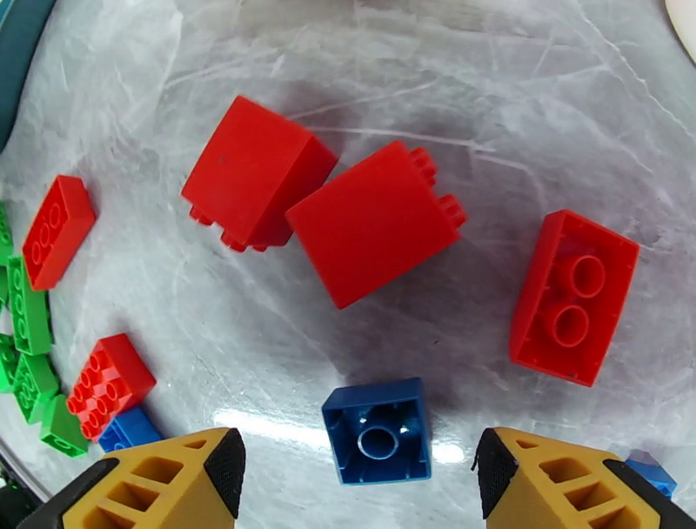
camera-to-point at x=262, y=416 distance - 14.1 cm
which nearer the point at x=495, y=103 vs the point at x=179, y=338 - the point at x=495, y=103
direct distance the small blue plastic brick at x=377, y=432–the point at x=495, y=103 - 12.4 cm
the grey marbled bench at x=522, y=104 distance from the point at x=262, y=416 - 16.0 cm
3D distance between the point at x=465, y=313 and the point at x=364, y=370 - 4.2 cm
depth of the small blue plastic brick at x=377, y=432 - 11.5 cm
the grey marbled bench at x=522, y=104 distance from lens - 11.5 cm
lens-to-point at x=191, y=308 distance - 14.5 cm
